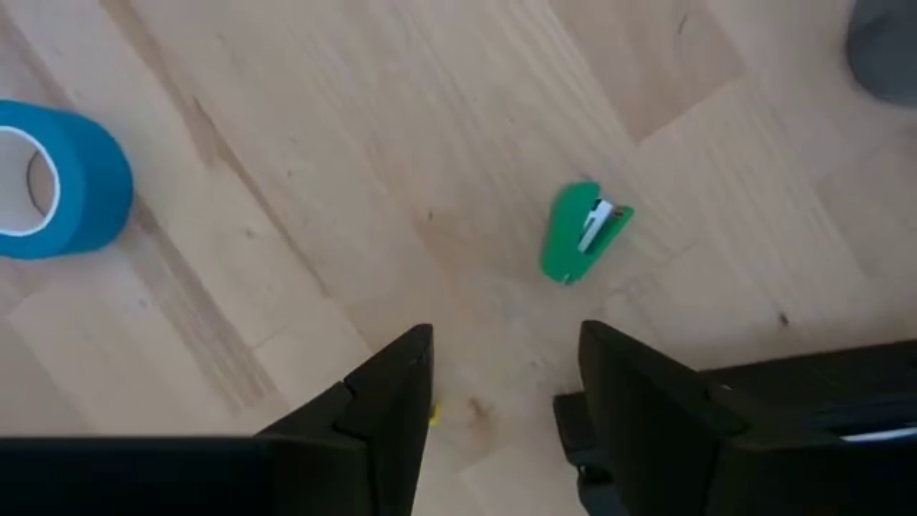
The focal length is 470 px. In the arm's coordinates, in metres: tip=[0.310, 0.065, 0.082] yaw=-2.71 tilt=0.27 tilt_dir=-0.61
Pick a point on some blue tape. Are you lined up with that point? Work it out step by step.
Blue tape: pixel (80, 224)
Spot straight below the gripper: (515, 279)
Gap right in the image ≈ -0.173 m
Gap up in the image ≈ 0.022 m
Image right, in the arm's axes = (cos(yaw), sin(yaw)) = (cos(-2.71), sin(-2.71)) = (-0.908, -0.418)
Image up, in the arm's axes = (-sin(yaw), cos(yaw)) = (0.418, -0.908)
Move = gap right × image right + gap up × image up = -0.173 × (-0.908, -0.418) + 0.022 × (0.418, -0.908) = (0.166, 0.052) m
New position = tip + move = (0.310, 0.065) + (0.166, 0.052) = (0.476, 0.117) m
Distance to move = √(0.166² + 0.052²) = 0.174 m
Lined up (within 0.02 m)? 0.174 ≥ 0.02, so no
